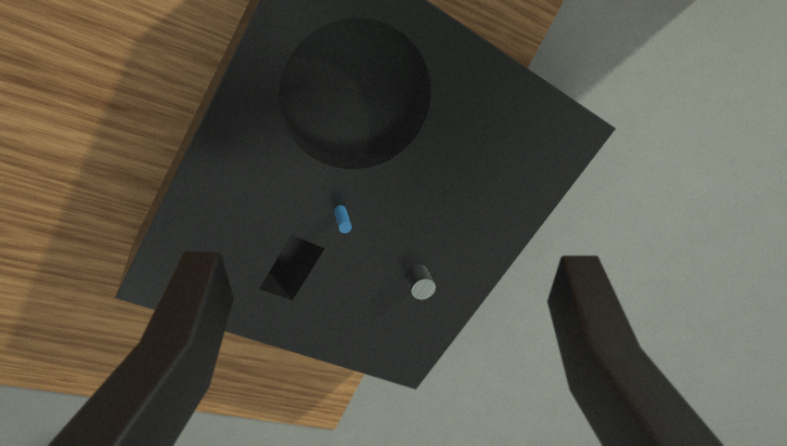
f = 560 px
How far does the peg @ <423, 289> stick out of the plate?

0.009 m

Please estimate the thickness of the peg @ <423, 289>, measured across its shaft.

0.009 m

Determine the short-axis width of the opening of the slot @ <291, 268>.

0.013 m

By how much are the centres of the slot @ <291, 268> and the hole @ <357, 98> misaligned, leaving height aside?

0.062 m

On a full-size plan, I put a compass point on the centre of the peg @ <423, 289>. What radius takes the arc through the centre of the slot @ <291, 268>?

0.045 m

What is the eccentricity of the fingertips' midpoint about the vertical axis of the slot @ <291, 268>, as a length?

0.039 m

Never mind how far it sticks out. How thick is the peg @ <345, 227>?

0.004 m

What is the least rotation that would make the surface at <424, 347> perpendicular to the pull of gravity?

0°

